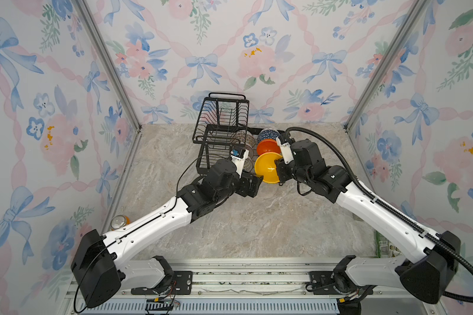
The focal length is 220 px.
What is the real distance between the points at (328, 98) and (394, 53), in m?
0.314
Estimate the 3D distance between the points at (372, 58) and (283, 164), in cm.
70.5
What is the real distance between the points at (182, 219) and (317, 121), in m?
1.023
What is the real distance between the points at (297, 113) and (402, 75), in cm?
47.3
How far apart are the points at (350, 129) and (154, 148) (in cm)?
108.2
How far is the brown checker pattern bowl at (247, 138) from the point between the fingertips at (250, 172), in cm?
38.3
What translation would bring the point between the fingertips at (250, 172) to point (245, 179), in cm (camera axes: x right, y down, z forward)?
-2.6, 0.7, -10.7
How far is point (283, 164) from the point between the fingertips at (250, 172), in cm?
12.2
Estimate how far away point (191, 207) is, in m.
0.518
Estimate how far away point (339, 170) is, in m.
0.544
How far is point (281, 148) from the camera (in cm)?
69.1
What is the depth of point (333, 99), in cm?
114.0
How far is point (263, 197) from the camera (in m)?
0.960
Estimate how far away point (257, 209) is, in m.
0.928
